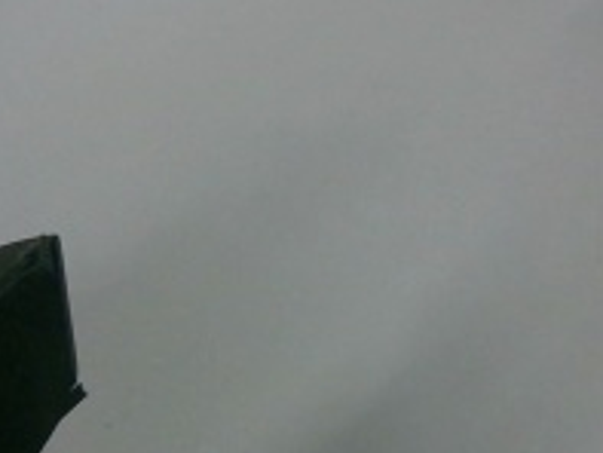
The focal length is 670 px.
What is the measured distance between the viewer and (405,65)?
0.757 ft

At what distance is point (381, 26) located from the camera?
243 mm

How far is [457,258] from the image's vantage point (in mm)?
186

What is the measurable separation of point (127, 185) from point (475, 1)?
0.148 meters

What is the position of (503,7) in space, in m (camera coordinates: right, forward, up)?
(0.077, 0.247, 0.083)

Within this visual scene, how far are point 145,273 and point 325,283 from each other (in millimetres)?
50

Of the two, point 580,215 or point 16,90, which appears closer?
point 580,215

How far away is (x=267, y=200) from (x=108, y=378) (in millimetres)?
67

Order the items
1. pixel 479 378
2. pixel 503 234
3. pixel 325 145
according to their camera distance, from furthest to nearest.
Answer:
pixel 325 145, pixel 503 234, pixel 479 378

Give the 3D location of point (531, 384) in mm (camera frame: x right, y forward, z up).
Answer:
(58, 164, -39)

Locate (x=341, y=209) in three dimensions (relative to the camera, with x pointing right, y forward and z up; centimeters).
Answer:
(1.2, 19.7, 0.5)

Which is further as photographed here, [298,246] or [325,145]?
[325,145]

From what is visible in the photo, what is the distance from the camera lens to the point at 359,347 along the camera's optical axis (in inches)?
6.76

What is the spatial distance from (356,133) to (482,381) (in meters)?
0.088

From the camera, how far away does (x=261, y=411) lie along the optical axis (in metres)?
0.164

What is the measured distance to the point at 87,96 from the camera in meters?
0.227

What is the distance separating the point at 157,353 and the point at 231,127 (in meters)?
0.080

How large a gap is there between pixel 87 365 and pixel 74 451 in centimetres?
2.1

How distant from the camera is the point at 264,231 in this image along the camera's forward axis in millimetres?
193

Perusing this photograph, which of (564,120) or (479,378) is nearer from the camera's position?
(479,378)

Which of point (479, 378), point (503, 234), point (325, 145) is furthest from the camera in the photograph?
point (325, 145)

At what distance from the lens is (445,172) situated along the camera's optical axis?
203 millimetres

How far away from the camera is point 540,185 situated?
7.85 inches
